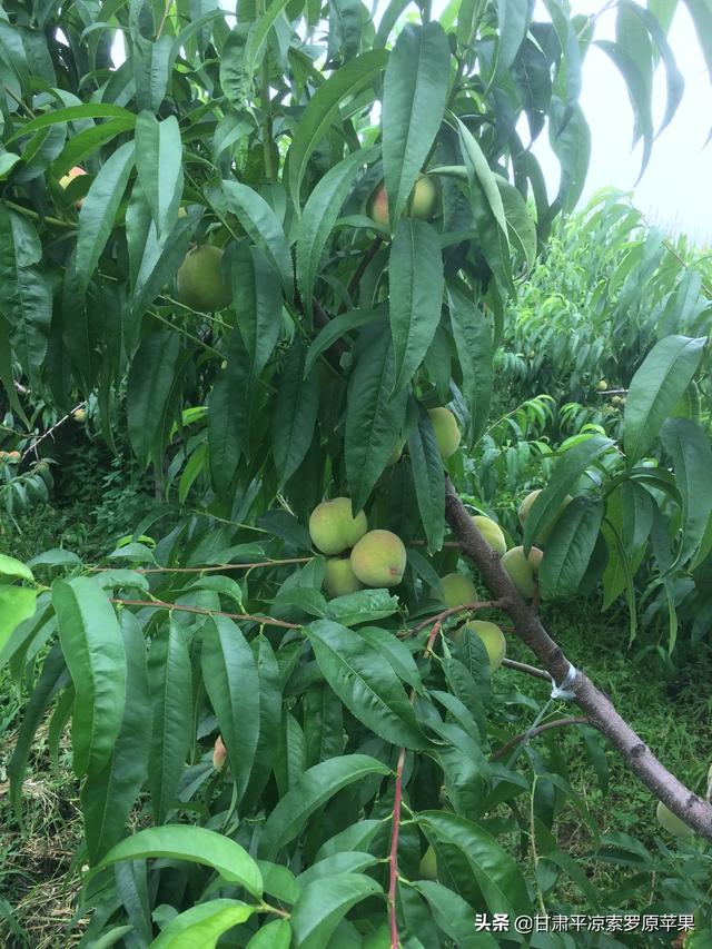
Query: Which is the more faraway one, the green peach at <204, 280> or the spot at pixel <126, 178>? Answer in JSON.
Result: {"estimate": "green peach at <204, 280>"}
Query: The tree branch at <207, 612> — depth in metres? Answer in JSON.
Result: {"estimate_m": 0.892}
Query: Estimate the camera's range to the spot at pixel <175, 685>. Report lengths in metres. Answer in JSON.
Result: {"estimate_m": 0.837}
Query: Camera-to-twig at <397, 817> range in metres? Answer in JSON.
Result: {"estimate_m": 0.826}
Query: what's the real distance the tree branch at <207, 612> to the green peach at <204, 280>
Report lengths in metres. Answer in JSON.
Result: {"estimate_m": 0.371}
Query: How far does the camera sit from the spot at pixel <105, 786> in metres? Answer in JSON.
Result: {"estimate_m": 0.786}
